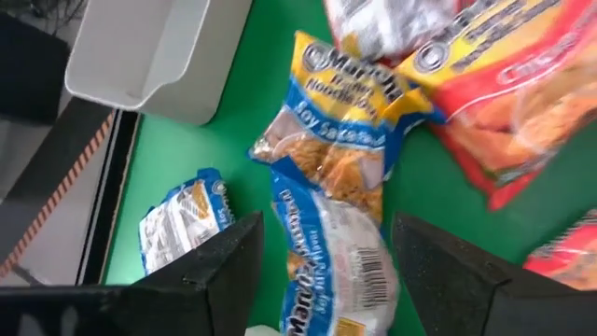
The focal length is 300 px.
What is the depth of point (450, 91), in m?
0.19
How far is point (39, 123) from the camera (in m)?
2.02
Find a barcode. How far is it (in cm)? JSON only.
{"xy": [374, 298], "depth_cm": 18.2}
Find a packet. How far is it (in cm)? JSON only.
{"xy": [505, 70], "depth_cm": 17.5}
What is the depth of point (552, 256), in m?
0.17
